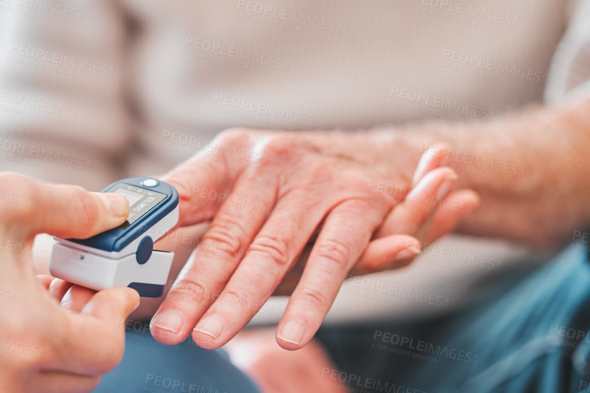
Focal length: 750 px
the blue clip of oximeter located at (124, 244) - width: 4.1 cm
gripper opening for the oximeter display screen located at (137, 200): 2.0 cm
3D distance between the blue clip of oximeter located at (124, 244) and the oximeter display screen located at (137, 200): 3.2 cm
